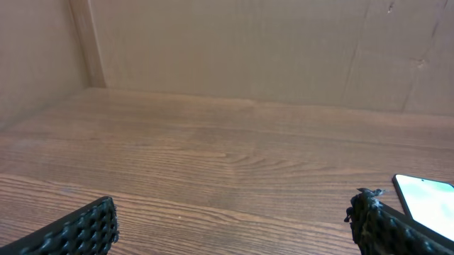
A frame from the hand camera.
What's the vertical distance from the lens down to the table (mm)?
~246 mm.

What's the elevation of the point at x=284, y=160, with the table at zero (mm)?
~0 mm.

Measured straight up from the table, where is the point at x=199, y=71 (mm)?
~66 mm.

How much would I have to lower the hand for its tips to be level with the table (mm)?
~169 mm.

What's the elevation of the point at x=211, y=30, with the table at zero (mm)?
~168 mm.

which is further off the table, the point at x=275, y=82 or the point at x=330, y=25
The point at x=330, y=25.

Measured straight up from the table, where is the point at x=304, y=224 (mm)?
~0 mm.

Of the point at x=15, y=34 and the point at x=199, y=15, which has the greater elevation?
The point at x=199, y=15.

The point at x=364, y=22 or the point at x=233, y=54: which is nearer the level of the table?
The point at x=233, y=54.

